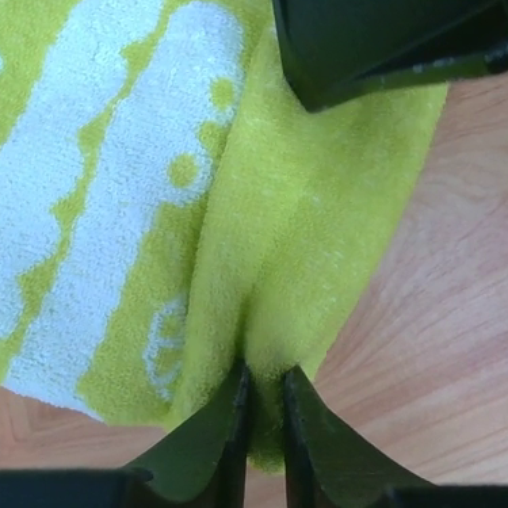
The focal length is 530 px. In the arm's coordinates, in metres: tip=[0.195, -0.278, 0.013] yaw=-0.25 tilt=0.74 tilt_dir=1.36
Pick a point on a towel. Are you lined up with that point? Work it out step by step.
Towel: at (91, 205)
Spot straight below the gripper: (266, 384)
Gap right in the picture ~ -0.044 m
Gap up in the picture ~ 0.049 m
Picture right, in the arm's axes = (cos(yaw), sin(yaw)) = (cos(-0.25), sin(-0.25)) = (0.969, -0.247)
Picture up, in the arm's axes = (-sin(yaw), cos(yaw)) = (0.247, 0.969)
Move = gap right * picture right + gap up * picture up = -0.044 * (0.969, -0.247) + 0.049 * (0.247, 0.969) = (-0.031, 0.058) m
New position = tip + move = (0.195, -0.278) + (-0.031, 0.058) = (0.164, -0.220) m
Distance to move = sqrt((-0.031)**2 + 0.058**2) = 0.066 m
Lined up (within 0.02 m)? 0.066 >= 0.02, so no
